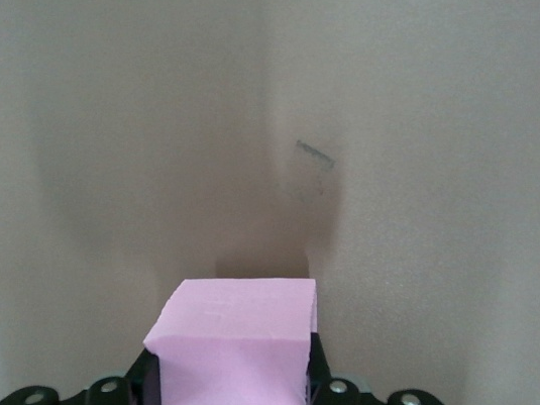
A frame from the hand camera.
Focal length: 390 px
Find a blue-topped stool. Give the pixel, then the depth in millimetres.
I don't see the blue-topped stool anywhere in the frame.
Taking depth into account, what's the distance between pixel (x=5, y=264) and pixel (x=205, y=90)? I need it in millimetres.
About 141 mm.
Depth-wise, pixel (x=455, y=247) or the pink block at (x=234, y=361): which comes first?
The pink block at (x=234, y=361) is closer.
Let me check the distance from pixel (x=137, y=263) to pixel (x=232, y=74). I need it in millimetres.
approx 103 mm
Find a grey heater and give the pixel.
I don't see the grey heater anywhere in the frame.
